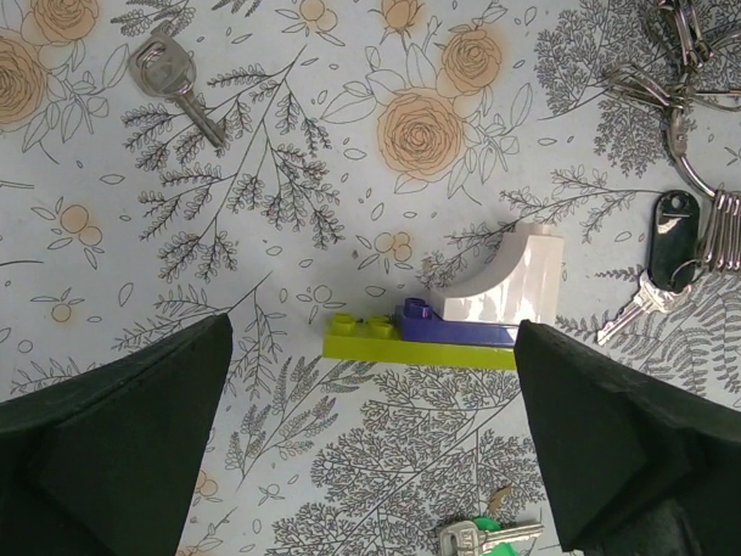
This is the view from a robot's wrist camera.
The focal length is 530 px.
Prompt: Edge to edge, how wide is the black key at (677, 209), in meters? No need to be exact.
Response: 0.02 m

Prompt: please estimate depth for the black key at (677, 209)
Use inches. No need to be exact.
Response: 10 in

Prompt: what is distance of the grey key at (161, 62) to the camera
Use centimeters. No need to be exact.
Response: 22 cm

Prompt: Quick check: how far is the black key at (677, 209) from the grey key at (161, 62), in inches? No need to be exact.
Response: 10 in

